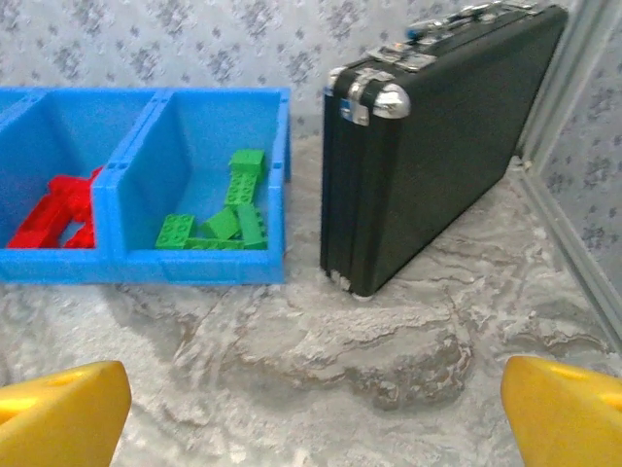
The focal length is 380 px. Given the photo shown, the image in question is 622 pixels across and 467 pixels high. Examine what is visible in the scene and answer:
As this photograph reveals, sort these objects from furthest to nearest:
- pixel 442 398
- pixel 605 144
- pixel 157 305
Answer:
pixel 605 144, pixel 157 305, pixel 442 398

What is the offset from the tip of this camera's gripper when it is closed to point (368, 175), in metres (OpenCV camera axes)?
(0.038, -0.075, 0.167)

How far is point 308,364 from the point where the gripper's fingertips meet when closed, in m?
0.246

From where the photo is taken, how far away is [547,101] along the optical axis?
55.4cm

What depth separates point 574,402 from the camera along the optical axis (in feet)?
0.227

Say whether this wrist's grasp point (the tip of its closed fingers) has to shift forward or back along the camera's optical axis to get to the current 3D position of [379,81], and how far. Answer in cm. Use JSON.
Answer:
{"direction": "forward", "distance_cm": 13.6}

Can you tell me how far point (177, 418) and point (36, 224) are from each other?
10.78 inches

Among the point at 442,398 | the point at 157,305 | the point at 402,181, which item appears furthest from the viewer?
the point at 157,305

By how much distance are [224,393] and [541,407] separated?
275 mm

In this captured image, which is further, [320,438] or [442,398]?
[442,398]

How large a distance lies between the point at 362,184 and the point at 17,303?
1.162ft

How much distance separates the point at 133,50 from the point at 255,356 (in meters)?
0.478

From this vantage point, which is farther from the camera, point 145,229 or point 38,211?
point 38,211

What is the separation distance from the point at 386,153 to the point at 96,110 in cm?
39.2

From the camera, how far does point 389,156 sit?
9.58 inches

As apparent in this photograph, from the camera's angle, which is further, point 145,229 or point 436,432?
point 145,229

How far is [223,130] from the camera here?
1.562ft

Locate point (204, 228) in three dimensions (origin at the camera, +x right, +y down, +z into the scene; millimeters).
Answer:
(-117, -6, 413)

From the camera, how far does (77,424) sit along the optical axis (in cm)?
7.5

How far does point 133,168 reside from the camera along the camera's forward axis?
13.87 inches

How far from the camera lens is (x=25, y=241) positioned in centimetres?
37.7

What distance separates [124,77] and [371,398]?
565 mm

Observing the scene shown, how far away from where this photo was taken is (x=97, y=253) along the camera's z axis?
0.326 metres

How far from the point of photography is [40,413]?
6.6 centimetres

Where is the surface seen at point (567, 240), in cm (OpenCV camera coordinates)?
(30.4, 0.8, 44.9)

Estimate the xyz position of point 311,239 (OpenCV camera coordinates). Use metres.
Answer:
(-0.001, 0.007, 0.435)

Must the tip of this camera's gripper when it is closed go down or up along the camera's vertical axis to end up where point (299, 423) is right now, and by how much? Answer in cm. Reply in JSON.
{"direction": "down", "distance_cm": 11.1}
